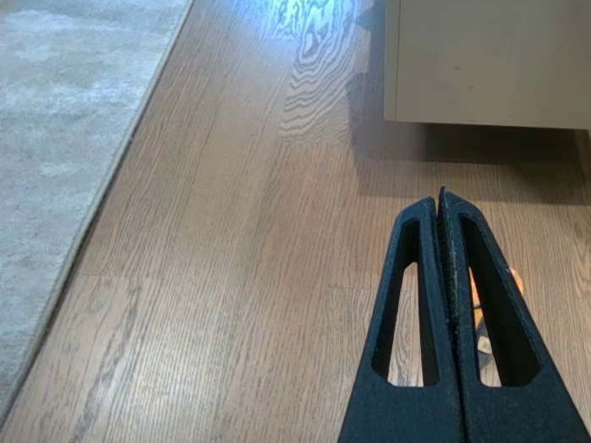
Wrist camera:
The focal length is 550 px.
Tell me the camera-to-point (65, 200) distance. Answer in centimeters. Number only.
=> 98.8
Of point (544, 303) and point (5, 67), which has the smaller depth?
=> point (544, 303)
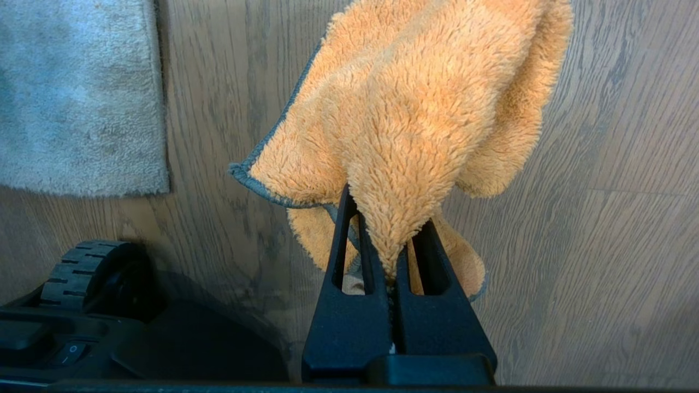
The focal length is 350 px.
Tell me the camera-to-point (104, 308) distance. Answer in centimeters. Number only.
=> 41.6
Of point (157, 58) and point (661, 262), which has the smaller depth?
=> point (157, 58)
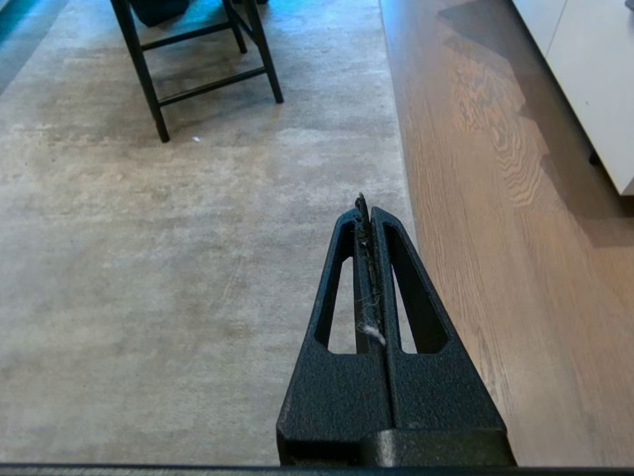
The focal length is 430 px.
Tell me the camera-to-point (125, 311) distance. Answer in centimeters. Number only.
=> 103.0
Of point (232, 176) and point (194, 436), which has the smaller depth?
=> point (194, 436)
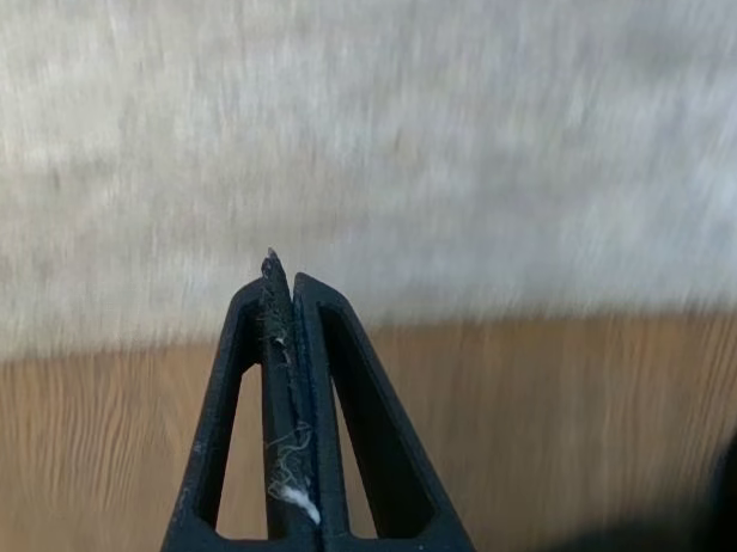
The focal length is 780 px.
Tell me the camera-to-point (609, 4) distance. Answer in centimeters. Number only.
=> 43.1
